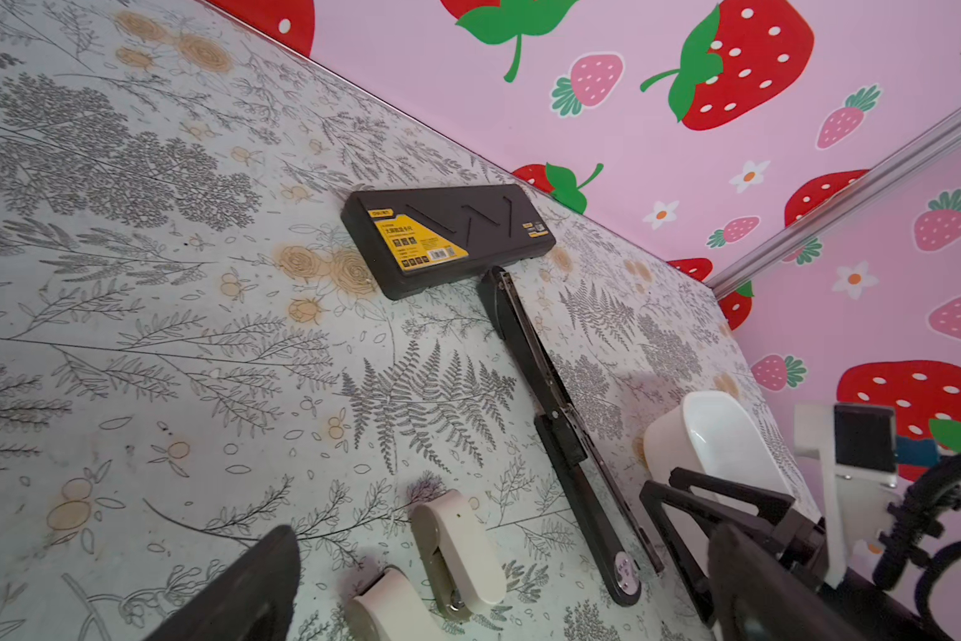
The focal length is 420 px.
- When rendering a z-buffer whose values increase with distance from the camera, which has the larger value, the stapler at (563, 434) or the beige staple remover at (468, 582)?
- The stapler.
- Along a one-metre shelf, which could you line up more of, end to end: the beige staple remover or the black case at (484, 218)?
- The beige staple remover.
- Does the stapler fall short of being as close to the camera as the beige staple remover?
- Yes.
